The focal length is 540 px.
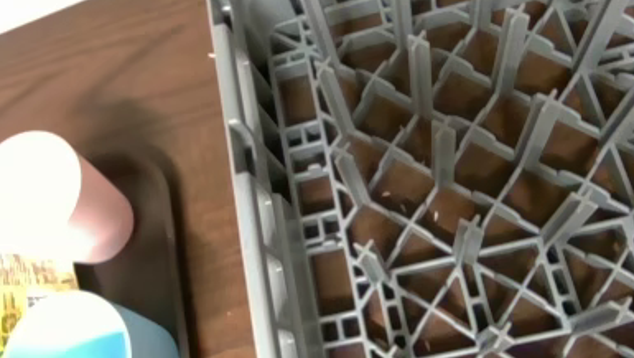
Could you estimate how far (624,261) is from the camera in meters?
0.301

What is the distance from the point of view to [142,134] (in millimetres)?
421

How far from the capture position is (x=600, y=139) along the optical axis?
0.326 m

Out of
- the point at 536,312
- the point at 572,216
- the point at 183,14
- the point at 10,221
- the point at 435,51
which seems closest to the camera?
the point at 572,216

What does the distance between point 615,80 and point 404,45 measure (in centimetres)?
13.5

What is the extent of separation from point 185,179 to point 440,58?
201mm

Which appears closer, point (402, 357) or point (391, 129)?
point (402, 357)

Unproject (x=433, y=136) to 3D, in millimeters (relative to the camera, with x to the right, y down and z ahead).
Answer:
(64, -23, 293)

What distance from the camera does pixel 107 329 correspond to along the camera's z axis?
335 mm

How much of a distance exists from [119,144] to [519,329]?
12.56 inches

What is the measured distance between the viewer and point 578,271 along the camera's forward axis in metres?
0.306

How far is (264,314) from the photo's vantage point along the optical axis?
0.249 metres

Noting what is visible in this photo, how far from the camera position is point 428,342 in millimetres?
312

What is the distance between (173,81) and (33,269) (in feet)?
0.574

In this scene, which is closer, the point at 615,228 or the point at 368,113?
the point at 615,228

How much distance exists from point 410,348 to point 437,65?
19.0 cm

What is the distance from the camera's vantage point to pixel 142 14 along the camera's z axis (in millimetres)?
464

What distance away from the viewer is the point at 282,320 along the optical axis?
0.264 m

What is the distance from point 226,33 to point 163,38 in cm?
15.8

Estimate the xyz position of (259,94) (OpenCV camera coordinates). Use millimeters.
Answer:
(-38, -55, 360)

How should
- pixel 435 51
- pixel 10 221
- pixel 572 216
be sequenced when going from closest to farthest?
pixel 572 216 → pixel 10 221 → pixel 435 51

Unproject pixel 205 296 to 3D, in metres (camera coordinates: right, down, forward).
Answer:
(-0.077, 0.081, 0.364)

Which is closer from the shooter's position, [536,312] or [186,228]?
[536,312]
